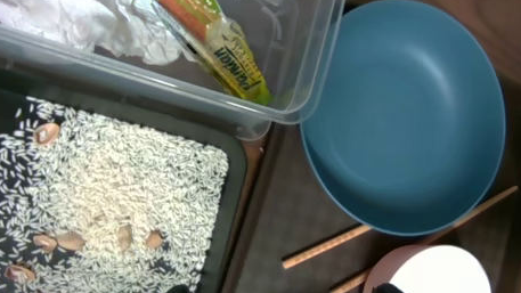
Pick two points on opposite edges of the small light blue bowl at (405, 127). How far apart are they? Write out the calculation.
Real size: about 20.1 cm
Opposite edges: (369, 225), (450, 16)
Apparent size = sqrt((450 - 369)^2 + (225 - 16)^2) = 224 px
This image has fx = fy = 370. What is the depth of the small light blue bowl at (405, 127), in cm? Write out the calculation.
Distance from the camera = focal length * real size / apparent size = 370 * 20.1 / 224 = 33.2 cm
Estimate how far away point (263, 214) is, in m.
0.327
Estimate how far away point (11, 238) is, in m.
0.273
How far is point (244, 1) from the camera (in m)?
0.322
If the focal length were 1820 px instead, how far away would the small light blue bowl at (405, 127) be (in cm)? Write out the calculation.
Distance from the camera = focal length * real size / apparent size = 1820 * 20.1 / 224 = 163.3 cm
